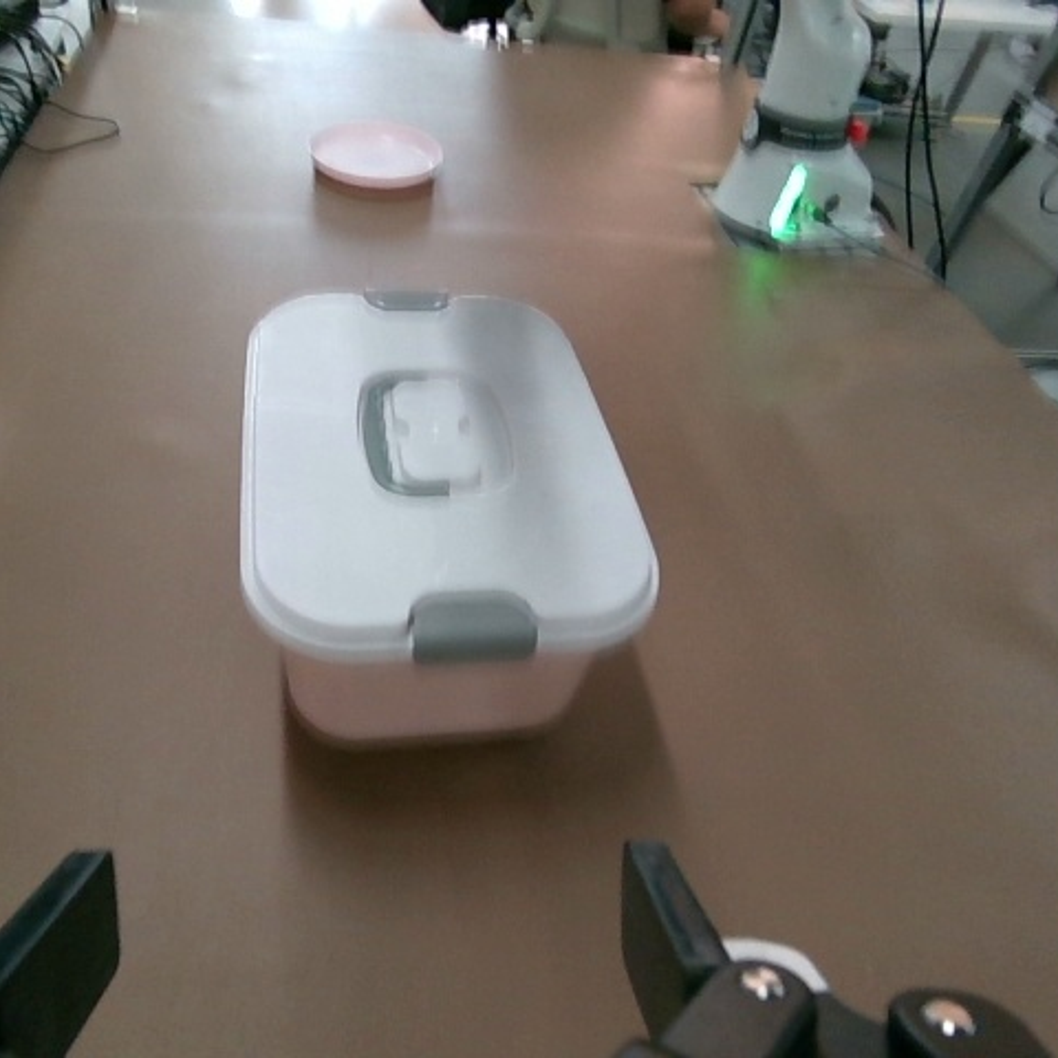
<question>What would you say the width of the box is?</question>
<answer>It's about 23.2 cm across.</answer>
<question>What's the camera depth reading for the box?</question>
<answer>I'd estimate 47.3 cm.</answer>
